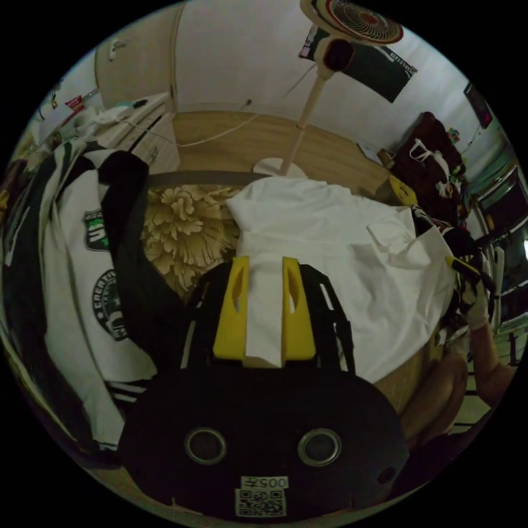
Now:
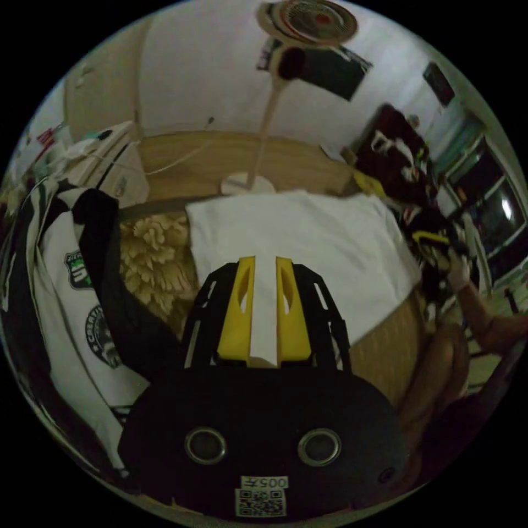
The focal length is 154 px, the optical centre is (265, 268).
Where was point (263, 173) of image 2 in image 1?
[298, 162]
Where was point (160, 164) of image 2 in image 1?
[194, 139]
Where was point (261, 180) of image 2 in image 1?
[295, 169]
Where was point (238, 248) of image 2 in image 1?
[266, 231]
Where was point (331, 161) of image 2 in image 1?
[367, 161]
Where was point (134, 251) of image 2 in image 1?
[159, 218]
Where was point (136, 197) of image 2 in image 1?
[167, 167]
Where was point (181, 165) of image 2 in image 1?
[215, 142]
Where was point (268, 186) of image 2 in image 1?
[301, 175]
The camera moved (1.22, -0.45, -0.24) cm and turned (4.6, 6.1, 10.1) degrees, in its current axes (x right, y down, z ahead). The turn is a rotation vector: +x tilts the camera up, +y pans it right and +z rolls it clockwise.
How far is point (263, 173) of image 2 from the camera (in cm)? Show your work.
In image 1: (298, 162)
Lens distortion: too large to triangulate
Estimated depth ≈ 119.0 cm
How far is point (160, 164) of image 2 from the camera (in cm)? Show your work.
In image 1: (194, 139)
Lens distortion: too large to triangulate
Estimated depth ≈ 98.6 cm
